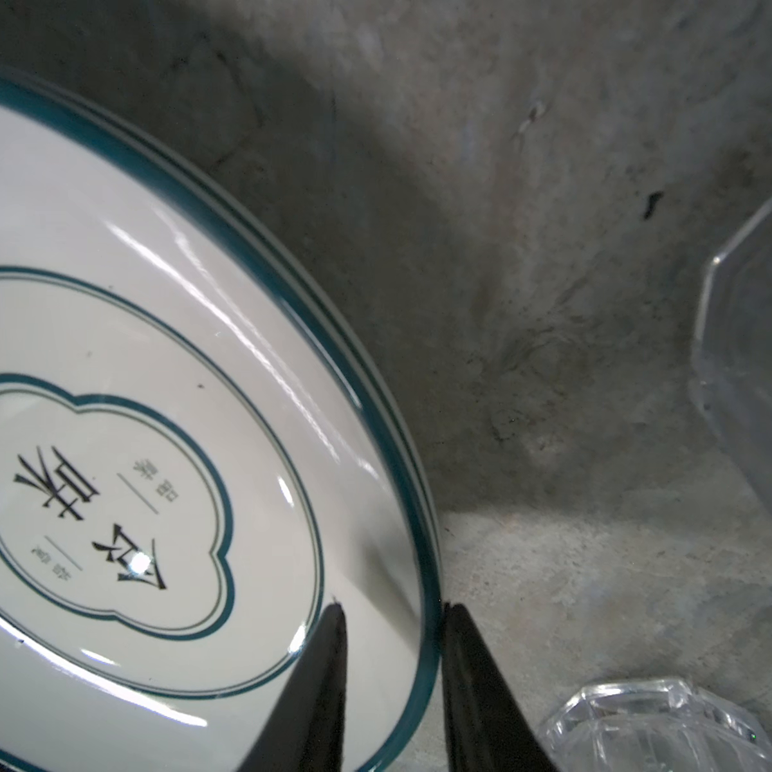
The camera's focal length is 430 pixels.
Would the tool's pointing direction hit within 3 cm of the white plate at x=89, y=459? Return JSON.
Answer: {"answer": false}
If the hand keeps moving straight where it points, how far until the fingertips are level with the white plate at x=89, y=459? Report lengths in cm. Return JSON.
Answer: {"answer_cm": 3.0}
